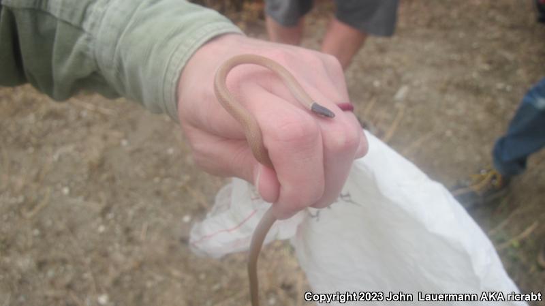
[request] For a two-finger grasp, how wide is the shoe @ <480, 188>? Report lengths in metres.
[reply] 0.12 metres
